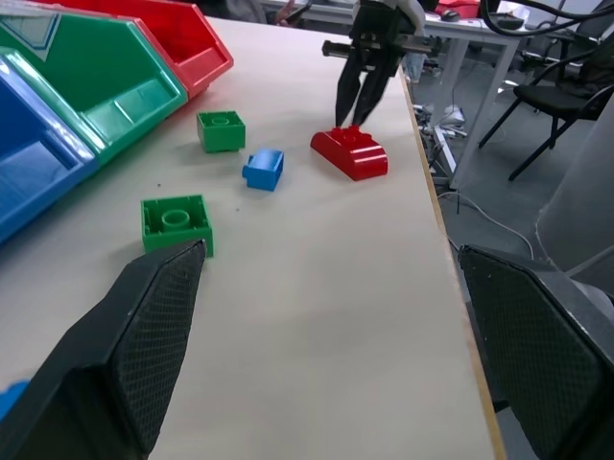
1. Need to know the nearer one: the green block at (x=171, y=220) or the small blue block at (x=263, y=170).
Going with the green block.
2. Please report the distance between the lens and the red block at (x=350, y=149).
Estimated at 11.3 inches.
3. How long is the red block at (x=350, y=149) physically?
Roughly 2.3 inches at its longest.
